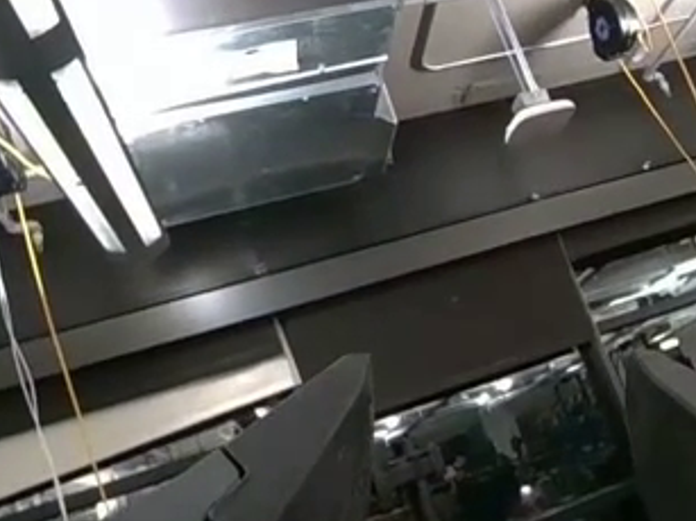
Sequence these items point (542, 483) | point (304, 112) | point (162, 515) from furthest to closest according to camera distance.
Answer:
point (542, 483) → point (304, 112) → point (162, 515)

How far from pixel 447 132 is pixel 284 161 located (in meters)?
1.082

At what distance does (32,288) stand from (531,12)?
276.2 cm

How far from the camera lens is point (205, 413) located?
12.082 ft

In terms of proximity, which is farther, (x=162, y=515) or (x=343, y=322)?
(x=343, y=322)

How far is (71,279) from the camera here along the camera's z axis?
377.4 cm

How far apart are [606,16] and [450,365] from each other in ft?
6.233

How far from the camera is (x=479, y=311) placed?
377.8 cm

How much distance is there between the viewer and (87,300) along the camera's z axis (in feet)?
12.310

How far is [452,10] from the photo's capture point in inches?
128.83

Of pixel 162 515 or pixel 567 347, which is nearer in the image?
pixel 162 515

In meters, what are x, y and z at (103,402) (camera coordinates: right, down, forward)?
(-1.156, 0.679, 3.675)

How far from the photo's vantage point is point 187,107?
2893mm

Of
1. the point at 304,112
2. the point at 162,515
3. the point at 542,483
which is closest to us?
the point at 162,515

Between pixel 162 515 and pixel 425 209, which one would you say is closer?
pixel 162 515

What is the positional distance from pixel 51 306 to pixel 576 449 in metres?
2.714

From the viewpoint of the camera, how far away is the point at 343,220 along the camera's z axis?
390.1 centimetres

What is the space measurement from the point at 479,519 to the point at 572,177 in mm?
1905

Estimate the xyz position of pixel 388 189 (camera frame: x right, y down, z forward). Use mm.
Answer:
(231, -384, 3955)

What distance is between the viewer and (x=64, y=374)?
367.4 cm

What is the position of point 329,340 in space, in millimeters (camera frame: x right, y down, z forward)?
(-78, 403, 3728)

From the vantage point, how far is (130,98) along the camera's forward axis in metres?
2.765

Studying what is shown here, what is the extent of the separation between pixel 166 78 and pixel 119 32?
28.7 centimetres
